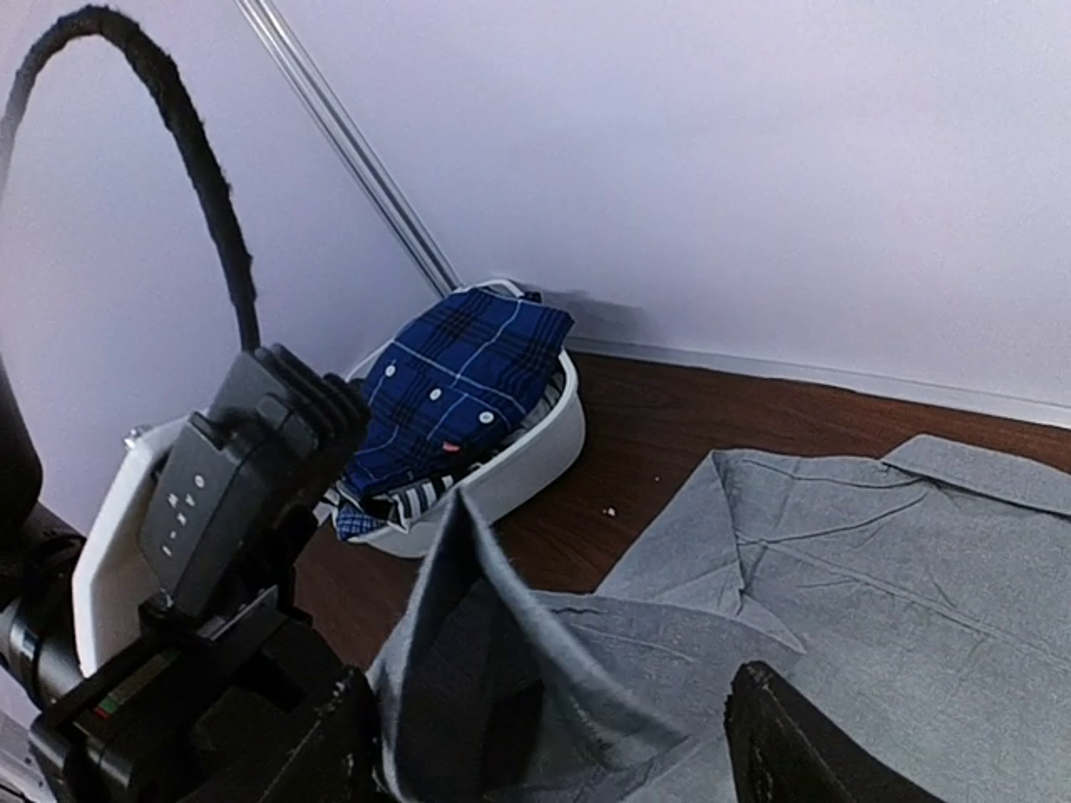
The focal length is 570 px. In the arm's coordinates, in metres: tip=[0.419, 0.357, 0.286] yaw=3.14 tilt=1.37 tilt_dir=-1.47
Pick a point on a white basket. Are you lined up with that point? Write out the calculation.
White basket: pixel (522, 469)
Spot straight below the gripper: below the picture
Error right in the picture ~ -0.129 m
Error up in the picture ~ 0.315 m
Picture right, in the arm's axes = (cos(yaw), sin(yaw)) = (cos(3.14), sin(3.14)) = (-1.000, 0.002)
Picture up, in the arm's axes = (-sin(yaw), cos(yaw)) = (-0.002, -1.000)
Move = error right * picture right + error up * picture up = -0.129 * (-1.000, 0.002) + 0.315 * (-0.002, -1.000) = (0.128, -0.315) m
New position = tip + move = (0.419, 0.357) + (0.128, -0.315) = (0.547, 0.042) m
Length of the move = sqrt(0.128**2 + (-0.315)**2) = 0.340 m
Lined up (within 0.02 m)? 0.340 >= 0.02, so no
